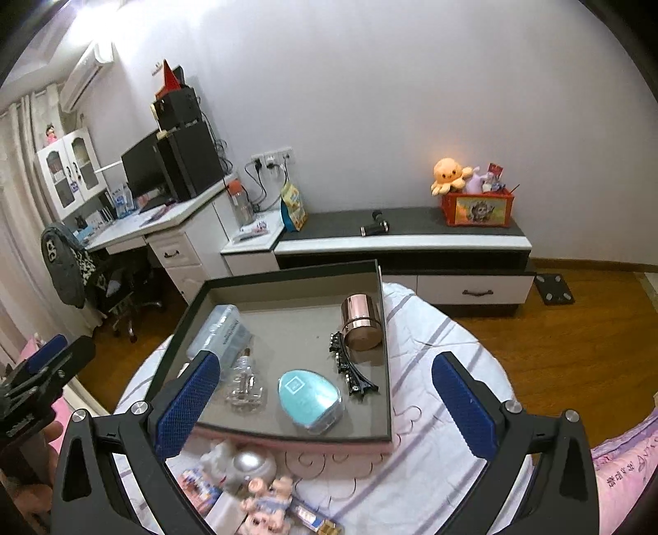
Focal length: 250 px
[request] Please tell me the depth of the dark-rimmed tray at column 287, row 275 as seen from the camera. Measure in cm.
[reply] 36.8 cm
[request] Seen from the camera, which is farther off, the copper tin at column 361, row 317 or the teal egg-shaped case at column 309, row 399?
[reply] The copper tin
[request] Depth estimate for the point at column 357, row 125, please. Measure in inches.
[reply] 40.3 in
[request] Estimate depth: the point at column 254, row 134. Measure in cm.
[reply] 114.7 cm
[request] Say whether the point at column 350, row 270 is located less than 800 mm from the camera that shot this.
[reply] Yes
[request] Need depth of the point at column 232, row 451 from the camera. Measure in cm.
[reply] 19.7 cm
